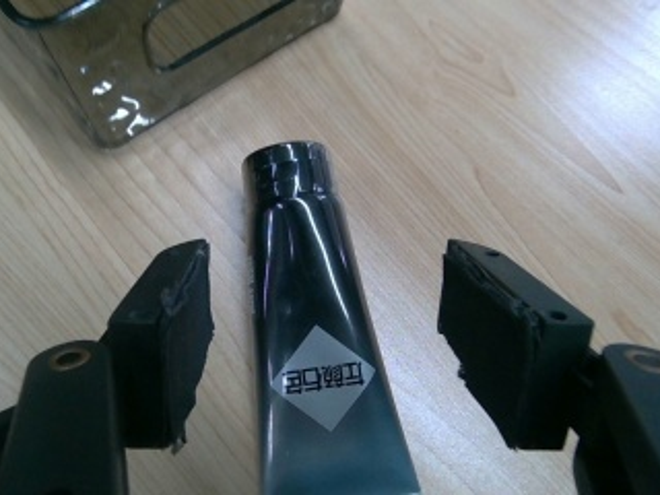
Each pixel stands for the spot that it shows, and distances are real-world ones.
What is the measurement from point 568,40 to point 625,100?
0.045m

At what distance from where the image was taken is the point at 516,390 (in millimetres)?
76

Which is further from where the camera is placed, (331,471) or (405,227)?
(405,227)

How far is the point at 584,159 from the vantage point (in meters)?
0.239

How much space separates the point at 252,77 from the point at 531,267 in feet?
0.532

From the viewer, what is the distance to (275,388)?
164mm

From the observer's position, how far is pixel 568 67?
255 millimetres

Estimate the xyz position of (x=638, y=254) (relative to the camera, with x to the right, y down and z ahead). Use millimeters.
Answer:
(146, 3, 227)

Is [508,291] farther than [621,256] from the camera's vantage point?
No

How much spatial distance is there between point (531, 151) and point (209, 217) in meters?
0.163

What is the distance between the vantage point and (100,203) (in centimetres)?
19.2

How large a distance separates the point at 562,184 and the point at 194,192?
179 mm

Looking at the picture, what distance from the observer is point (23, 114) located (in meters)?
0.198

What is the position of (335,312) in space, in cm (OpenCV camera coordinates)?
(0.2, 2.4, 16.6)

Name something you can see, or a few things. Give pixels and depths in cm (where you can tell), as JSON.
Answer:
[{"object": "glossy black tube", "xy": [316, 341], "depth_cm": 16.5}, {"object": "smoky clear plastic bin", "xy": [161, 52]}]

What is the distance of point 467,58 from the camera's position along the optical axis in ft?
0.810

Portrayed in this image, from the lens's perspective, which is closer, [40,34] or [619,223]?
[40,34]

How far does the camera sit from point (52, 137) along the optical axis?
0.197 meters
